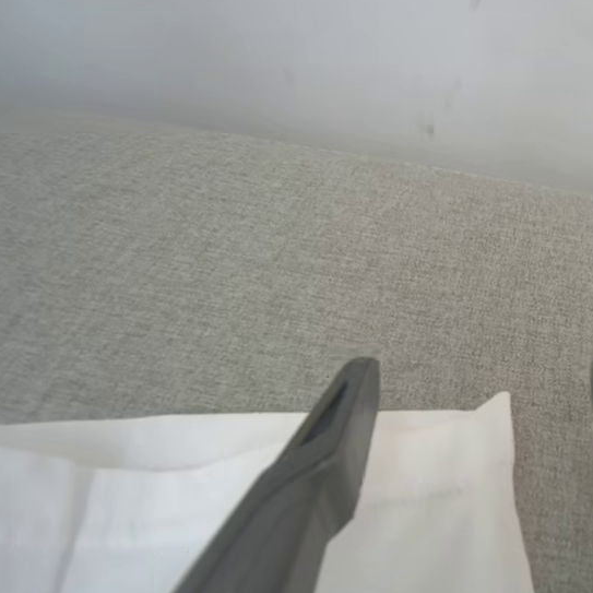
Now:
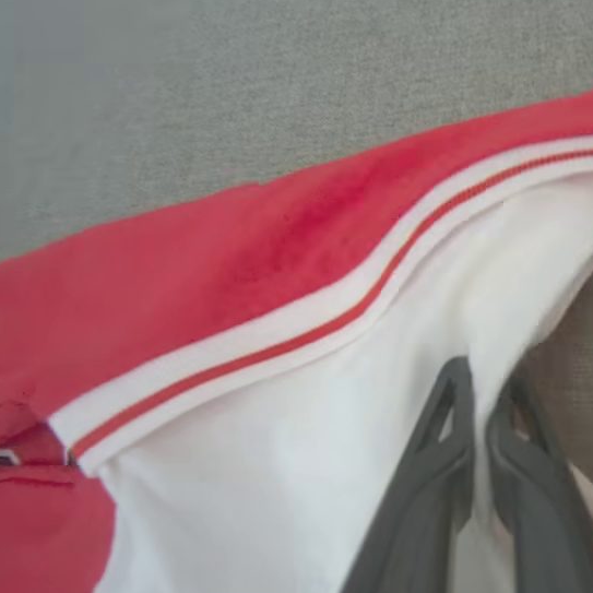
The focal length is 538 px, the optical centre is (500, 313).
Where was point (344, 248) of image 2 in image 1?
out of view
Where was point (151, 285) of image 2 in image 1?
out of view
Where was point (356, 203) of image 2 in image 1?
out of view
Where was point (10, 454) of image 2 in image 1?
out of view
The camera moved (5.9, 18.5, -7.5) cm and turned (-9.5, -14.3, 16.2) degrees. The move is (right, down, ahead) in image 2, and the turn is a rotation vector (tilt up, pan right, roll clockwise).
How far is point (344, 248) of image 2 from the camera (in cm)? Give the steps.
In image 1: out of view, so can't triangulate
Estimated depth ≈ 14.3 cm
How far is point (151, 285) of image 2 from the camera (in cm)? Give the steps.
In image 1: out of view, so can't triangulate
Estimated depth ≈ 16.5 cm
